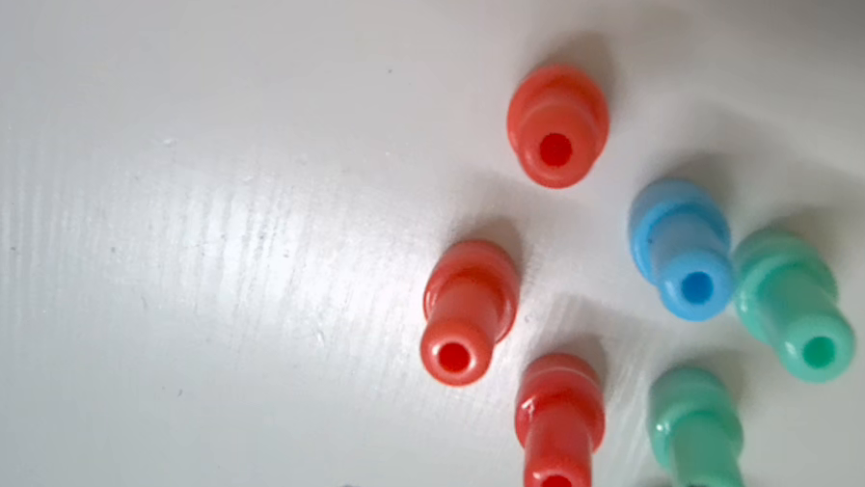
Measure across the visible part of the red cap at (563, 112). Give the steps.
Physical size: about 2.7 cm
Edge pixels: (525, 171), (588, 76)
Apparent size = sqrt((588 - 525)^2 + (171 - 76)^2) = 114 px
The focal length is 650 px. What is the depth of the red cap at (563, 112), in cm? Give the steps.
Depth = focal length * physical size / apparent size = 650 * 2.7 / 114 = 15.4 cm
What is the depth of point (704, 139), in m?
0.168
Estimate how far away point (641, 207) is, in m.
0.163
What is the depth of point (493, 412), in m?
0.194
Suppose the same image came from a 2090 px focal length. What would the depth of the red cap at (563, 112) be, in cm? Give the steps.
Depth = focal length * physical size / apparent size = 2090 * 2.7 / 114 = 49.5 cm
